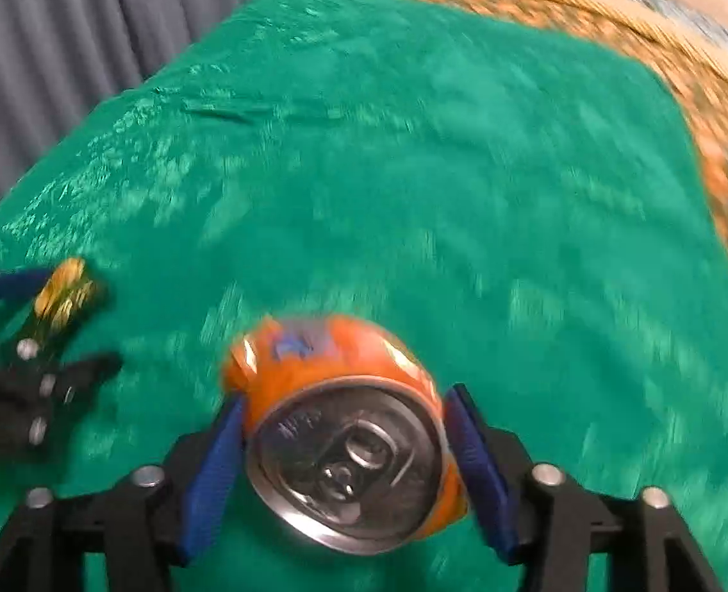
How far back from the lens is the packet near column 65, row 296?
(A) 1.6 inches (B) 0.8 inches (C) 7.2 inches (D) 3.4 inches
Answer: (C)
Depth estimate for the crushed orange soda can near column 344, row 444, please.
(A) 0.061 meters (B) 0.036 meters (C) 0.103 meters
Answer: (C)
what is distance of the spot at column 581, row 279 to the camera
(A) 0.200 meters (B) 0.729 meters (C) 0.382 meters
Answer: (A)
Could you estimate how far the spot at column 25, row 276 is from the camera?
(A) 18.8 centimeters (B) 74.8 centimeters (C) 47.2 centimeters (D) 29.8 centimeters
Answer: (A)
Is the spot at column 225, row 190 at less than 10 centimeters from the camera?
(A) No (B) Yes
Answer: (A)
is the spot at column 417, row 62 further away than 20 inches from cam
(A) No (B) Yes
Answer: (A)
